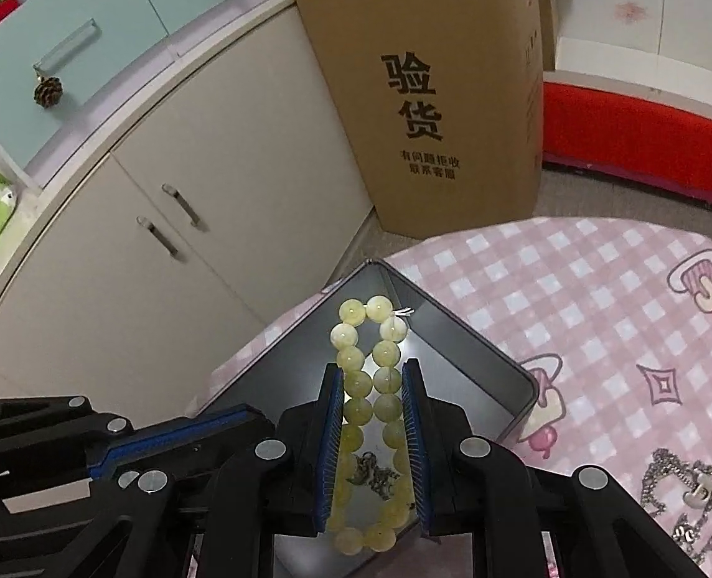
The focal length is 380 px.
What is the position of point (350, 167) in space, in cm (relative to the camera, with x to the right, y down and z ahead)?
(-1.7, -33.1, 101.7)

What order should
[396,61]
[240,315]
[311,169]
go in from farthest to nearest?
[311,169], [240,315], [396,61]

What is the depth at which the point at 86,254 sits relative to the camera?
48.2cm

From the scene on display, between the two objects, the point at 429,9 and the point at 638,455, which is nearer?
the point at 638,455

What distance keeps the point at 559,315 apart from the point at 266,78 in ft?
2.35

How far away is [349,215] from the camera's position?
3.564ft

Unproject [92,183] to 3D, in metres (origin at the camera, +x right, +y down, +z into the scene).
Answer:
(-0.395, -0.156, 0.461)

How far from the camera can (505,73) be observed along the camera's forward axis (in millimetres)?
592

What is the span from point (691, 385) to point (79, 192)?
69.0cm

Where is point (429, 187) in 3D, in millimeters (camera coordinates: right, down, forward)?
(189, -261, 955)

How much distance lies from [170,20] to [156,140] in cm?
27.4

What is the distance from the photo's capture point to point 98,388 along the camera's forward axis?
1.776 ft

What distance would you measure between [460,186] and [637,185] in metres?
0.69

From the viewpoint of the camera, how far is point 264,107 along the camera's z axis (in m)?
0.70

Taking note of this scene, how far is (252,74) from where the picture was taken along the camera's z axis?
65.0 centimetres

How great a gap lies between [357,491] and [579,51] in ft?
4.27

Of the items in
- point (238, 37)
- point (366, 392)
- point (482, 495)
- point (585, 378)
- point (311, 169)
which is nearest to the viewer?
point (482, 495)

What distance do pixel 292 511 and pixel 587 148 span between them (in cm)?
122.6

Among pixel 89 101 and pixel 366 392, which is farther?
pixel 89 101

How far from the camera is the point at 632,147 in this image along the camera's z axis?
854 mm

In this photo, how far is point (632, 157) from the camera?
2.885 ft

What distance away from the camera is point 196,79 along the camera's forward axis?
21.86 inches

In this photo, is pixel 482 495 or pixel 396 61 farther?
pixel 396 61
